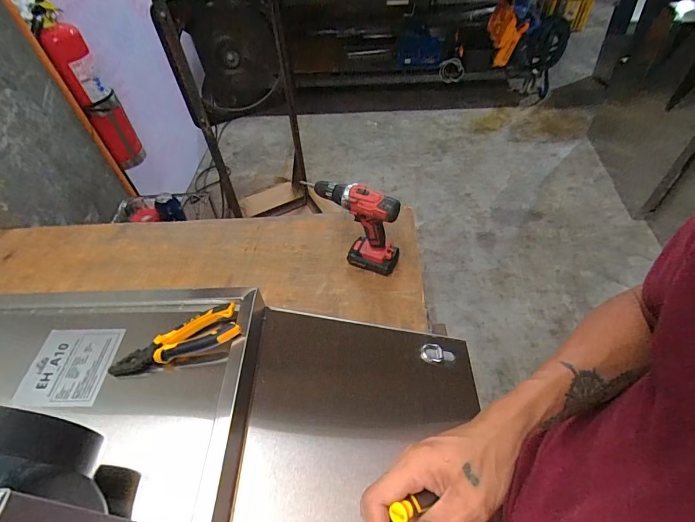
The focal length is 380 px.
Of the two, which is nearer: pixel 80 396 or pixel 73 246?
pixel 80 396

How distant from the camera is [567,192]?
2210 mm

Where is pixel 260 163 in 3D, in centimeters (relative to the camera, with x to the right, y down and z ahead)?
(-64.0, -71.2, 274.8)

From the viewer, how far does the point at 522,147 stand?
8.275 ft

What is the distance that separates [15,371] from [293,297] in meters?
0.493

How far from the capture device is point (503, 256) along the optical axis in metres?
1.923

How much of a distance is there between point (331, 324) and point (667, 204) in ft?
7.127

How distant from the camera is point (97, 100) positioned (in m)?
1.575

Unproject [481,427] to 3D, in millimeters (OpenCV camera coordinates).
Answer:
(113, 140, 316)

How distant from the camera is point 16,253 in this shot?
1.043m

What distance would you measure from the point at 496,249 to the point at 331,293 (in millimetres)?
1377

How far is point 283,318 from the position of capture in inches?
22.33

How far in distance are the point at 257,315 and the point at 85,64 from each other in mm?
1566

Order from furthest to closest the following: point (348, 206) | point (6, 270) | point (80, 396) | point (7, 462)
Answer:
1. point (6, 270)
2. point (348, 206)
3. point (80, 396)
4. point (7, 462)

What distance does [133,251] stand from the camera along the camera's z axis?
0.997m

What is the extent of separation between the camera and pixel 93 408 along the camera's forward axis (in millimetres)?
455

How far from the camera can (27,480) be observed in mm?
274

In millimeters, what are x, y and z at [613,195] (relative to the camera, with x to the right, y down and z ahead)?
(1547, -379, 2186)

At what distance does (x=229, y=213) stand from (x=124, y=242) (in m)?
1.234

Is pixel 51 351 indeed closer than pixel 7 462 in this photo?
No

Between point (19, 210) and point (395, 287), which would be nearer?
point (395, 287)

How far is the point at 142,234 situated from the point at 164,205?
479 millimetres

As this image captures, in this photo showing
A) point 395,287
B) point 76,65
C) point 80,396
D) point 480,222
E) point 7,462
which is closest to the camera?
point 7,462
